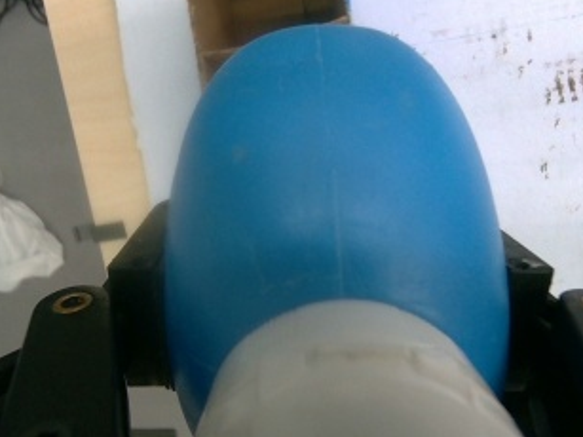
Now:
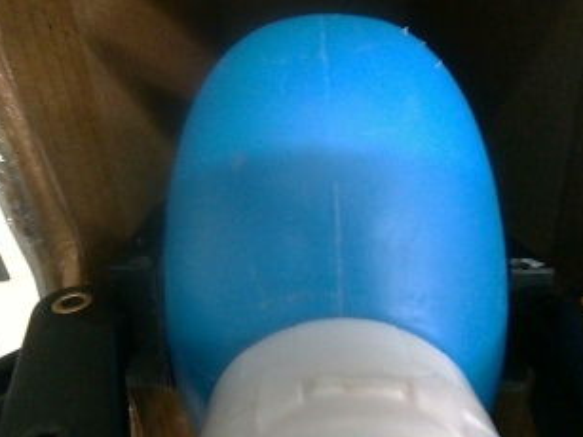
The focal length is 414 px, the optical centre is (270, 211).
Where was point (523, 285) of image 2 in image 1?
on the gripper
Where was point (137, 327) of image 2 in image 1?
on the gripper
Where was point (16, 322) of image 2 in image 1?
hidden
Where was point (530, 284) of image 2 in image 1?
on the gripper
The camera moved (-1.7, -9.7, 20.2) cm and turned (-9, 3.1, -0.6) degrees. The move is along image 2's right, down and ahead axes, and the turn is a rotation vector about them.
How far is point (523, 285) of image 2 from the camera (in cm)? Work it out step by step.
Match in image 1: it moves with the camera, so can't triangulate
Depth by eye ≈ 7.6 cm
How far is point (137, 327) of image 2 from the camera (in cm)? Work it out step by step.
Match in image 1: it moves with the camera, so can't triangulate
Depth by eye ≈ 8.0 cm
